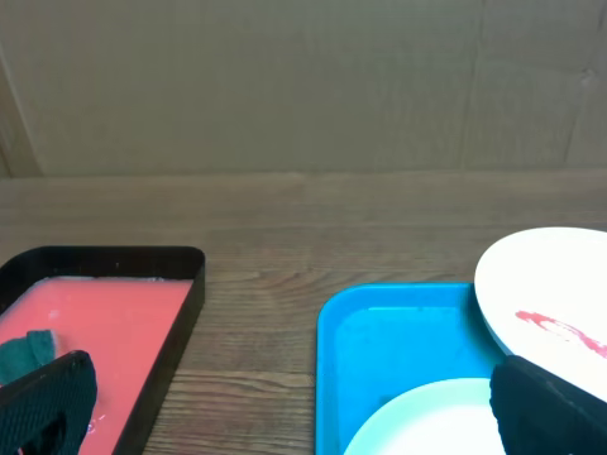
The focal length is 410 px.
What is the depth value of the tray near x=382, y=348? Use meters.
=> 0.311 m
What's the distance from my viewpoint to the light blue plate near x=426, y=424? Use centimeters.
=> 24.9 cm
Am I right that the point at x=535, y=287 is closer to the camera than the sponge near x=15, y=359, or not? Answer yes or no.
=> No
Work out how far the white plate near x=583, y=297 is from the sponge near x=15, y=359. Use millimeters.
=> 436 mm
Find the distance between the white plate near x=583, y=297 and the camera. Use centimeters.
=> 33.4 cm
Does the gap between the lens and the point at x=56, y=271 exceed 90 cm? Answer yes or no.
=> No
